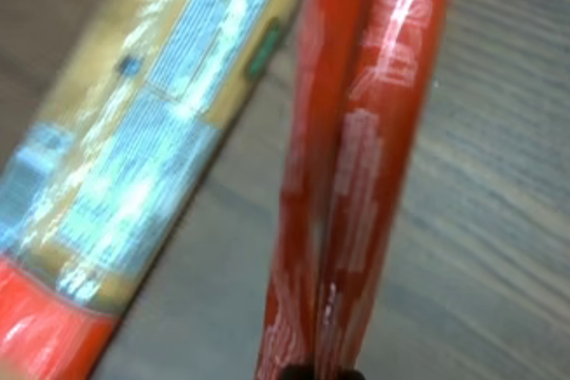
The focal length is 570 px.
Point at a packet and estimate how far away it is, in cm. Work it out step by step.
Position in the image: (14, 314)
Edges: (52, 87), (201, 172)
Size in the image = √((201 − 52)² + (172 − 87)²) = 172 px
Real size ≈ 8.0 cm
Distance = focal length × real size ÷ size in the image = 570 × 8.0 ÷ 172 = 26.5 cm
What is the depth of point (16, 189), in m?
0.26
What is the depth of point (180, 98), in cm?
25.5
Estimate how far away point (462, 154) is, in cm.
27.9
